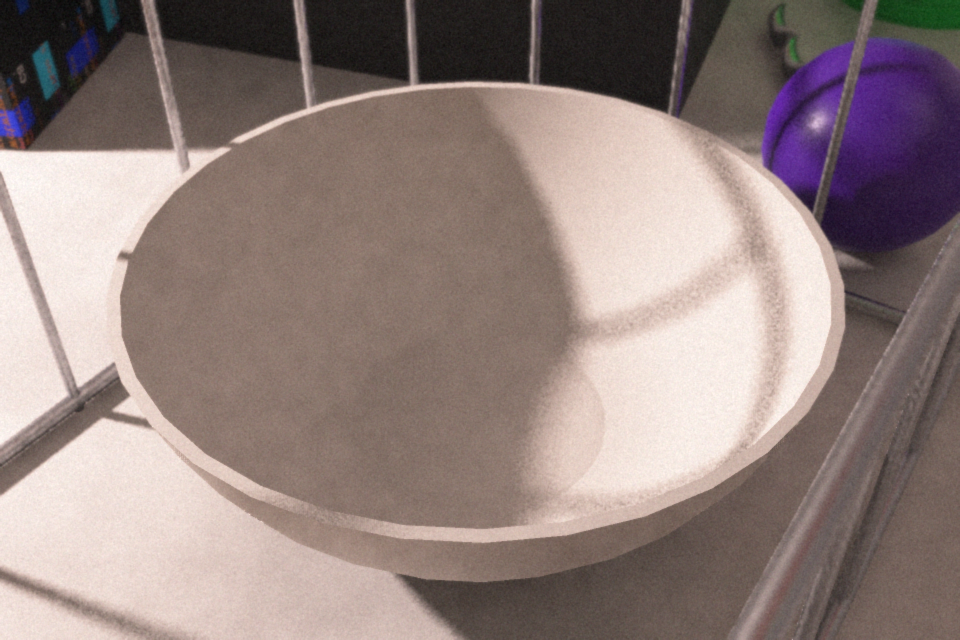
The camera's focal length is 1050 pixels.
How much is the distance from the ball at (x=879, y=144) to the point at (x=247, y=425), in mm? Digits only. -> 193
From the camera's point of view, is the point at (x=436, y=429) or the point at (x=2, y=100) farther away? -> point at (x=2, y=100)
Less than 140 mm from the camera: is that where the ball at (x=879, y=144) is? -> no
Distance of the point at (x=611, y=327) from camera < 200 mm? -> no
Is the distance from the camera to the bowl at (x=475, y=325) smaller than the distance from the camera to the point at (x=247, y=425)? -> no
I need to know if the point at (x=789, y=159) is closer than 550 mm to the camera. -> yes
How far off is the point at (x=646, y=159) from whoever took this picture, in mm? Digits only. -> 303
